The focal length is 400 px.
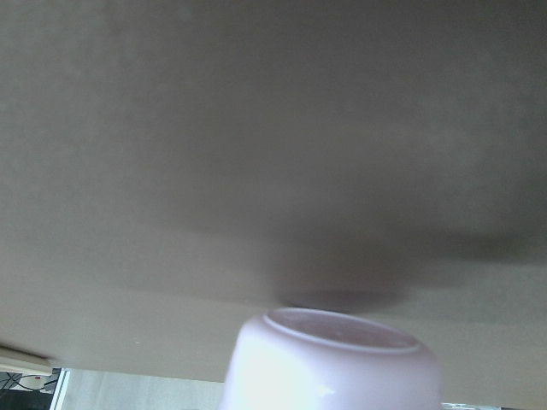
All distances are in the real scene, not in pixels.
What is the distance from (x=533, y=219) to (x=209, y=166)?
5.7 cm

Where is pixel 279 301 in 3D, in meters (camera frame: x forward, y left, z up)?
(0.134, -0.002, -0.032)

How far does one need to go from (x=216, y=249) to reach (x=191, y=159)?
0.127ft

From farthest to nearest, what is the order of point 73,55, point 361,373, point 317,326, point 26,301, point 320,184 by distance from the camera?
point 26,301 → point 317,326 → point 361,373 → point 320,184 → point 73,55

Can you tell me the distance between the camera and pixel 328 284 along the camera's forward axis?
11.2cm

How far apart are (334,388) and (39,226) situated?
0.08 metres

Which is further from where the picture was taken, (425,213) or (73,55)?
(425,213)

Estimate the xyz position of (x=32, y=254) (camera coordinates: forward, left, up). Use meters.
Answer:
(0.110, 0.067, -0.013)

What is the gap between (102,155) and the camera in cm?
6.3

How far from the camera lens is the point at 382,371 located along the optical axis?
0.09 m

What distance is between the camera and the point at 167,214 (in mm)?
81

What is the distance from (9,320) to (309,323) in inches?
7.37

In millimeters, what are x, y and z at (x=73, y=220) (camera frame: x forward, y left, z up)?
(87, 44, -3)

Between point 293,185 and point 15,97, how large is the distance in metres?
0.04

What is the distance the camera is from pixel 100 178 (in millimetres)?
70

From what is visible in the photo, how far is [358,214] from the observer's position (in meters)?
0.07

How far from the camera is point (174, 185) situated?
0.228ft

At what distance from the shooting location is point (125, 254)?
104mm

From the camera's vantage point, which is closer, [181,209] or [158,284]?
[181,209]

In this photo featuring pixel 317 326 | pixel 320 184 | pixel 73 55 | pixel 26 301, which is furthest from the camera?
pixel 26 301

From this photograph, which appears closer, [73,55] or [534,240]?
[73,55]

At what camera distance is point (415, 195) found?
6.6cm

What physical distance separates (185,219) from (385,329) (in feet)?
0.23
